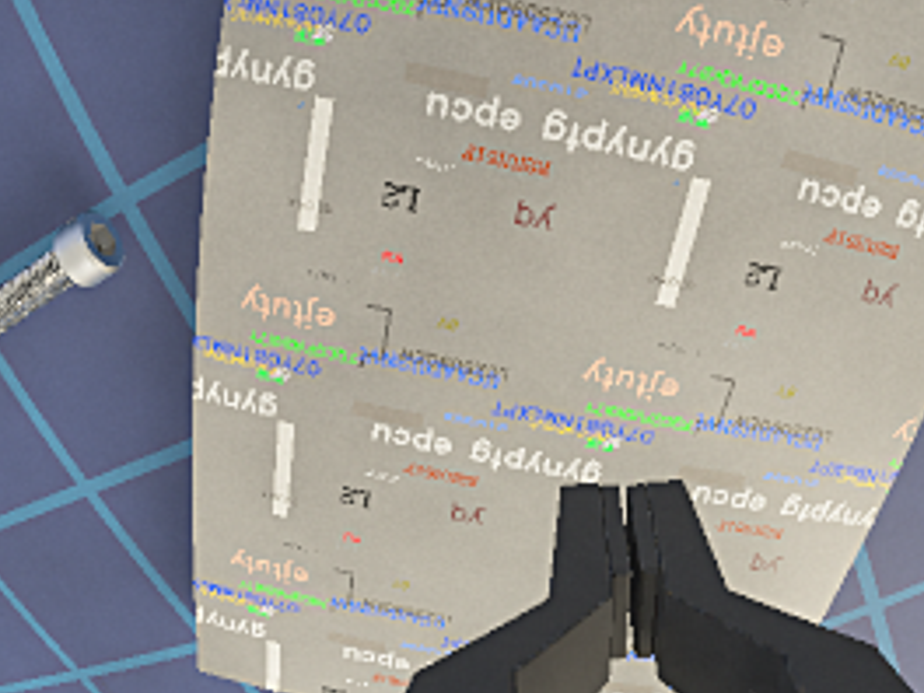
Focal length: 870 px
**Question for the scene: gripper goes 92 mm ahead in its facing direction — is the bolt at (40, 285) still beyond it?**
no

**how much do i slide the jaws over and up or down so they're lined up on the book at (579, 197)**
4 mm to the left, then 32 mm up

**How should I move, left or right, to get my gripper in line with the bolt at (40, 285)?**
left

